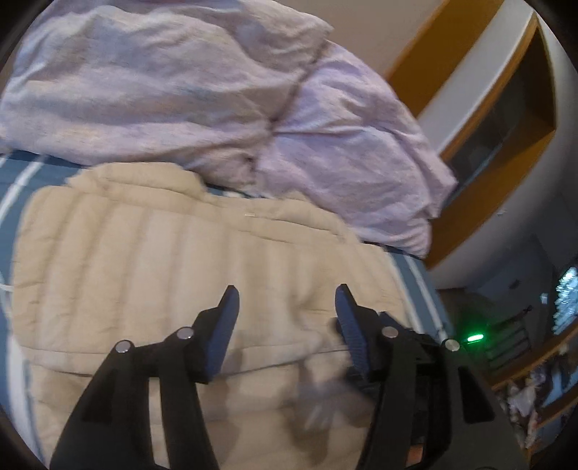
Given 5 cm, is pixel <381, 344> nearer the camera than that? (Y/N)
N
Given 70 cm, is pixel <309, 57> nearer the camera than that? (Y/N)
Y
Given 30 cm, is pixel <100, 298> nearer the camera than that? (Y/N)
Y
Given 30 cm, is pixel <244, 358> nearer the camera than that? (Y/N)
Y
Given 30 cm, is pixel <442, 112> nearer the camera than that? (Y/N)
N
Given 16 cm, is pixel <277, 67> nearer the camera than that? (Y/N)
N
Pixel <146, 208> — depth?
21.0 cm
